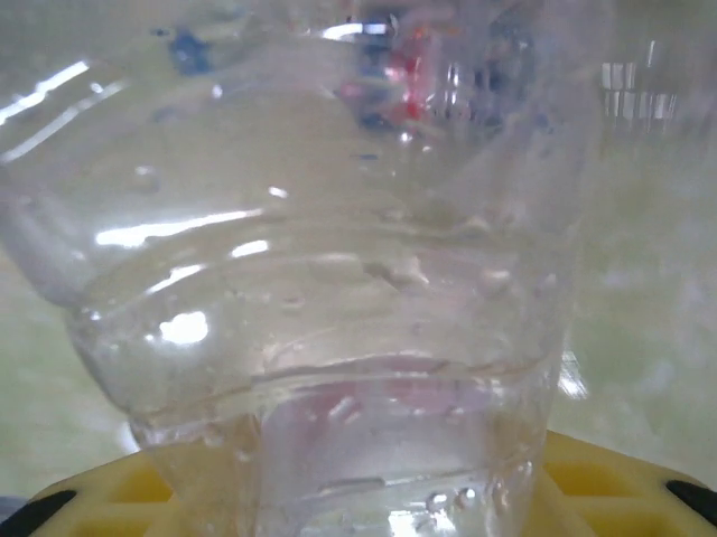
- distance camera pixel (428, 166)
I need it in metres.
- 0.235 metres
- distance camera pixel (636, 322)
I need it in metres.
- 0.222 metres
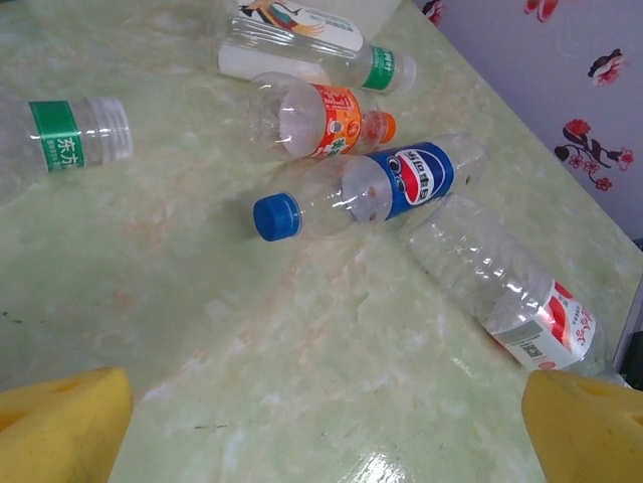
- distance camera pixel (123, 403)
I need it in metres.
- 0.092 metres
- distance camera pixel (490, 183)
I need it in metres.
- 0.452 metres
